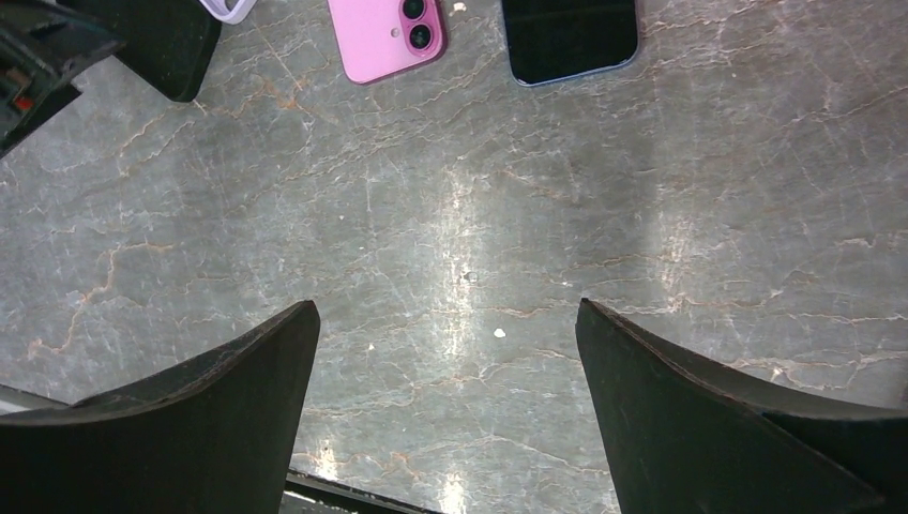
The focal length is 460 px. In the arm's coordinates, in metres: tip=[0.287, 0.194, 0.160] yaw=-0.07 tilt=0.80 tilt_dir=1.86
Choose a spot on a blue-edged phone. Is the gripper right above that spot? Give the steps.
Blue-edged phone: pixel (572, 36)
Where the gripper would land: (529, 251)
Gap right in the picture ~ 0.024 m
Gap up in the picture ~ 0.121 m
Picture right, in the arm's axes = (cos(yaw), sin(yaw)) = (cos(-0.07), sin(-0.07)) = (0.998, -0.070)
Picture up, in the arm's axes = (-sin(yaw), cos(yaw)) = (0.070, 0.998)
Move = gap right * picture right + gap up * picture up = 0.024 * (0.998, -0.070) + 0.121 * (0.070, 0.998) = (0.032, 0.119) m
Goal = tip + move = (0.287, 0.194) + (0.032, 0.119) = (0.319, 0.313) m
Length of the move = sqrt(0.032**2 + 0.119**2) = 0.123 m
Lined up (within 0.02 m)? 0.123 >= 0.02, so no
